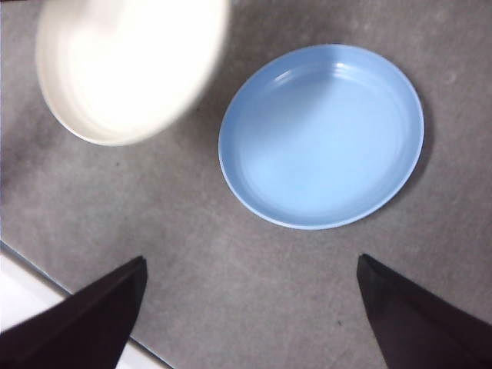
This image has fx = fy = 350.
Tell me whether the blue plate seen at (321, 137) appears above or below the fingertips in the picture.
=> Above
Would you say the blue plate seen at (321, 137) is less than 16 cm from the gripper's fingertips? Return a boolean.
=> False
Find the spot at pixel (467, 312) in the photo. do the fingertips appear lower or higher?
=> Higher
